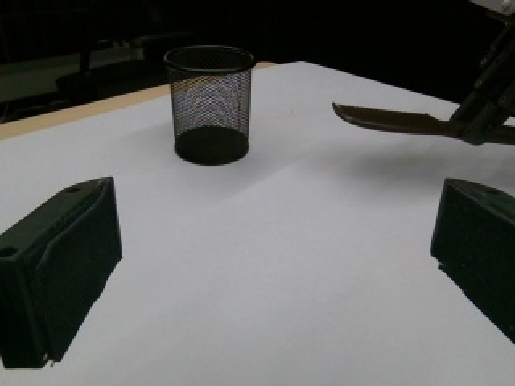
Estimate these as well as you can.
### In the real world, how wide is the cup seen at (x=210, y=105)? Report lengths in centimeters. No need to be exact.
about 8 cm

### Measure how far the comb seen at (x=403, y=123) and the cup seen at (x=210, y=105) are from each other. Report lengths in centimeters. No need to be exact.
about 18 cm

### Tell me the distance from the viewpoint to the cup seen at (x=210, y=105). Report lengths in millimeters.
about 327 mm

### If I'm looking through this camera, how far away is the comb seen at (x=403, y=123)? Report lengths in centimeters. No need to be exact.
about 32 cm

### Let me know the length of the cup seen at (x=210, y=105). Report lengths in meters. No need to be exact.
about 0.13 m

